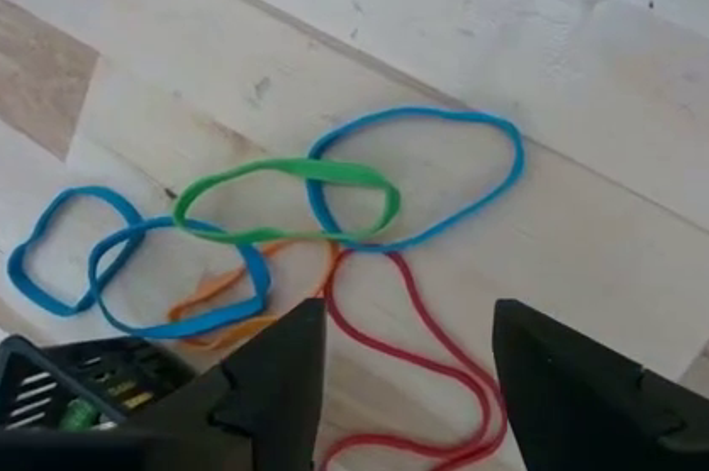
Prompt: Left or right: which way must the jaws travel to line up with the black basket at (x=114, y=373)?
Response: Left, no doubt.

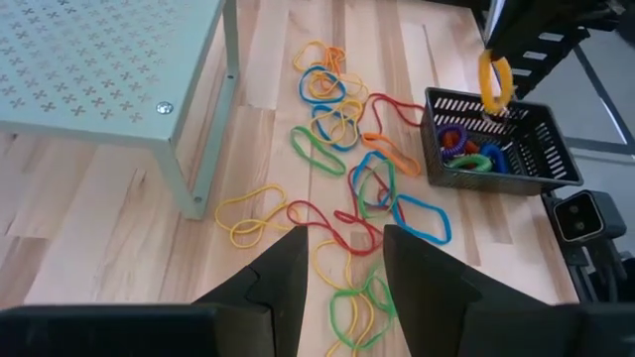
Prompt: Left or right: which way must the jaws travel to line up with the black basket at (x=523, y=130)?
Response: Right, no doubt.

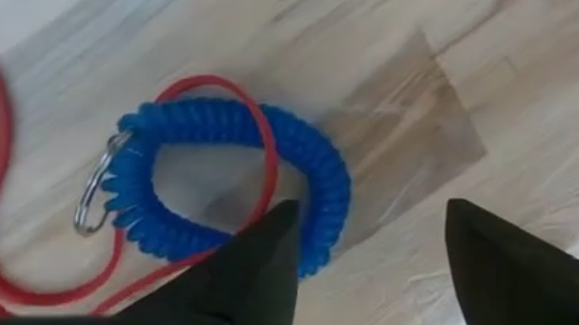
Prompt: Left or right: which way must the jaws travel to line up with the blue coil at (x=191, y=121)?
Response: Left, no doubt.

